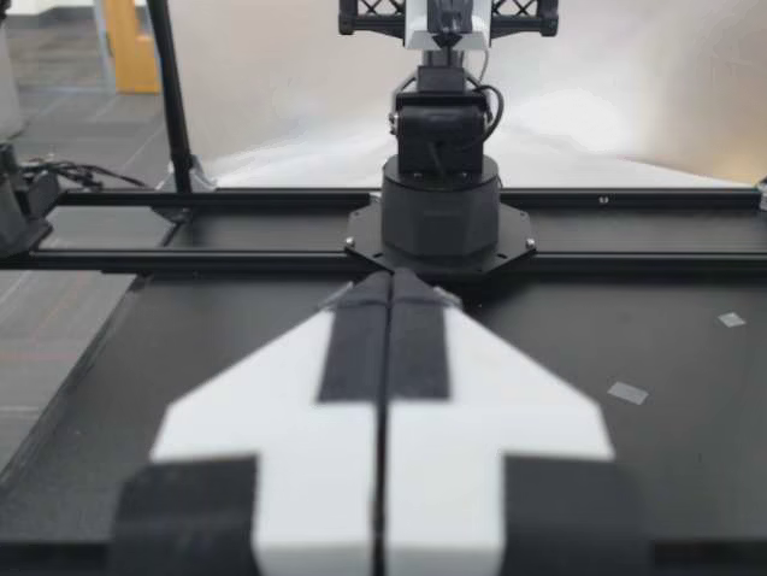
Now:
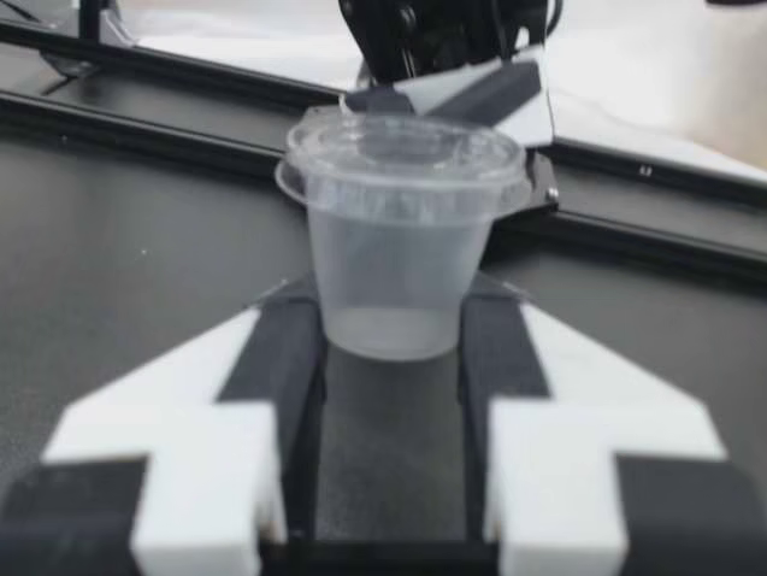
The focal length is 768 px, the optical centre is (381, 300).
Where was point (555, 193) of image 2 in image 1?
[532, 241]
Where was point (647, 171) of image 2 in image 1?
[605, 200]
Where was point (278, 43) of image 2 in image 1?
[316, 156]
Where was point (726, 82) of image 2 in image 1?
[662, 111]
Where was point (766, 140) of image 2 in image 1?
[705, 146]
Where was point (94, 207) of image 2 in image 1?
[234, 320]
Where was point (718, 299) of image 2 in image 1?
[660, 290]
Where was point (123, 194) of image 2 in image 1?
[248, 306]
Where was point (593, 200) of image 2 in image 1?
[565, 236]
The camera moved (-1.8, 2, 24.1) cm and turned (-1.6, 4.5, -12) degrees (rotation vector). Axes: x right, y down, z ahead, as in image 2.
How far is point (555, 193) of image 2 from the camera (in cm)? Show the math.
In image 1: (532, 241)
Lens distortion: small
Without the rotation = (532, 241) rotated by (1.6, -4.5, 12) degrees = (482, 247)
Disparity in x = 482 - 555 = -73 px
Pixels from centre = 482 - 381 = 101 px
Depth = (focal length * move right - pixels from centre * move ahead) / disparity = (768 * (-1.8) - 101 * 24.1) / (-73) = (-1382.4 - 2434.1) / (-73) = -3816.5 / (-73) = 52.3 cm
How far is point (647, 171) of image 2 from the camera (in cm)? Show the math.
In image 1: (605, 200)
Lens distortion: small
Without the rotation = (605, 200) rotated by (1.6, -4.5, 12) degrees = (560, 222)
Disparity in x = 560 - 647 = -87 px
Pixels from centre = 560 - 381 = 179 px
Depth = (focal length * move right - pixels from centre * move ahead) / disparity = (768 * (-1.8) - 179 * 24.1) / (-87) = (-1382.4 - 4313.9) / (-87) = -5696.3 / (-87) = 65.5 cm
